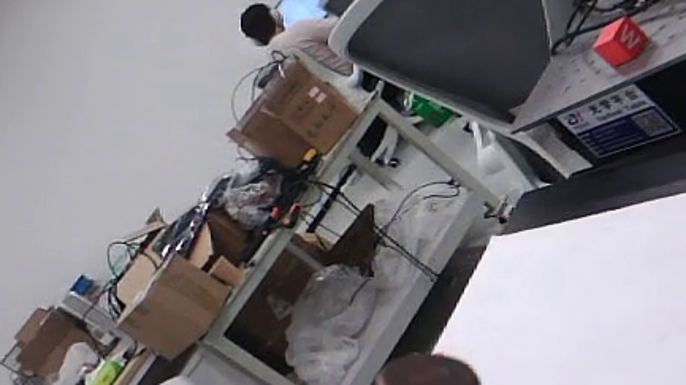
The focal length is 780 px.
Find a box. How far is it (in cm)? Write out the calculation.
Pixel: (298, 114)
Edge pixels: (269, 156), (326, 82)
Size in pixels = sqrt((326 - 269)^2 + (156 - 82)^2) = 93 px
Actual size: about 25.9 cm
Depth = focal length * actual size / size in pixels = 780 * 25.9 / 93 = 217.2 cm
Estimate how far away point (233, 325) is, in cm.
232.7
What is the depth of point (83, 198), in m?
3.419
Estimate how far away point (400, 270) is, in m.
2.403
